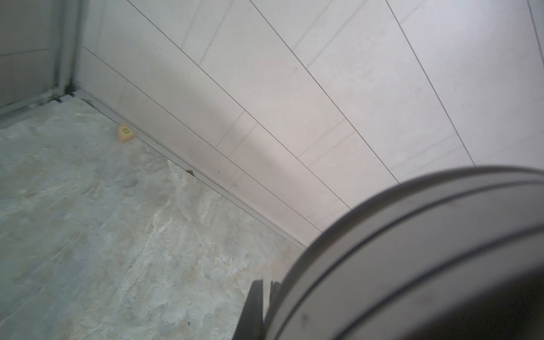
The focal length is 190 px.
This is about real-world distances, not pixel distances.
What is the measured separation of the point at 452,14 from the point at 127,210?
0.584 meters

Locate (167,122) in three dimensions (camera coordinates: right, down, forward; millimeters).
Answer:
(-222, -125, 439)

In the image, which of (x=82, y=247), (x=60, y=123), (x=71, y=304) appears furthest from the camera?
(x=60, y=123)

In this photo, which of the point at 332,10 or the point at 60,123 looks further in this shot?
the point at 60,123

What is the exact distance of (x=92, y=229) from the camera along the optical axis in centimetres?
29.0

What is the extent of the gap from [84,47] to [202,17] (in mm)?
243

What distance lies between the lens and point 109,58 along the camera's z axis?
367 millimetres

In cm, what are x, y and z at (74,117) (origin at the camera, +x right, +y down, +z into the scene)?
(-35.0, -11.1, 35.2)

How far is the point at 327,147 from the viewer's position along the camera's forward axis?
17.06 inches

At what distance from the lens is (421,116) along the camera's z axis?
0.366 meters

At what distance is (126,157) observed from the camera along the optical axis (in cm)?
38.0

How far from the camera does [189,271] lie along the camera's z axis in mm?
353

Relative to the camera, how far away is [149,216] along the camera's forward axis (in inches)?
13.95

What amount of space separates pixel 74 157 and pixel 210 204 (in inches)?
9.98

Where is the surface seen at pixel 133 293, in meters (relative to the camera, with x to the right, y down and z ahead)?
(-0.194, 0.158, 0.284)

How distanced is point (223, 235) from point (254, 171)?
0.544 ft

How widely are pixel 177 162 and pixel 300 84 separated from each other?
32.2 centimetres

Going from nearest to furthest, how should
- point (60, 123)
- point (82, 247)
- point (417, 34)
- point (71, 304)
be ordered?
1. point (71, 304)
2. point (82, 247)
3. point (417, 34)
4. point (60, 123)

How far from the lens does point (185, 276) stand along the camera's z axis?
1.133 feet

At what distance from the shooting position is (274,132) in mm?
425

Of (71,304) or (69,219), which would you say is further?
(69,219)

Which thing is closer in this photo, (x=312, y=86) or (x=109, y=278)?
(x=109, y=278)

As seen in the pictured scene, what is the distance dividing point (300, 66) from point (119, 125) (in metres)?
0.373
